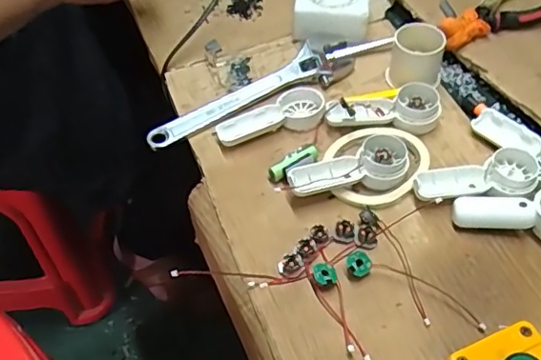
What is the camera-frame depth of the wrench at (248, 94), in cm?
57.9
